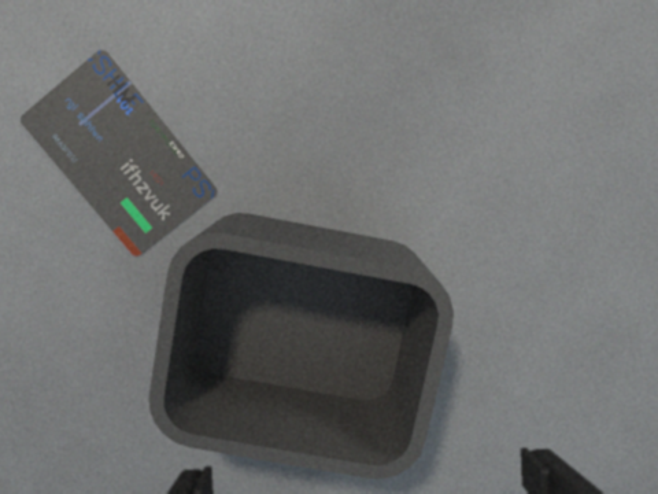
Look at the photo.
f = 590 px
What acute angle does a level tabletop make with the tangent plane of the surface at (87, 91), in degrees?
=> 0
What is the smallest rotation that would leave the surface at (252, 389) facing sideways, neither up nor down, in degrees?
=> 0
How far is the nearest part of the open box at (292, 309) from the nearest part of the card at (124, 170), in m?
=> 0.010
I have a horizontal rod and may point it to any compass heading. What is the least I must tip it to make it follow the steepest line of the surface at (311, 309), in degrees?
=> 0
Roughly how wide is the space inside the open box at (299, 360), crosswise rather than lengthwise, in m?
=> 0.077
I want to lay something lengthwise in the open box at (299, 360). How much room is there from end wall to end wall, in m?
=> 0.101
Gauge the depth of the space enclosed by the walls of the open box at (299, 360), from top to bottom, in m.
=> 0.062
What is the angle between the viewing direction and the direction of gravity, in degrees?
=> 10
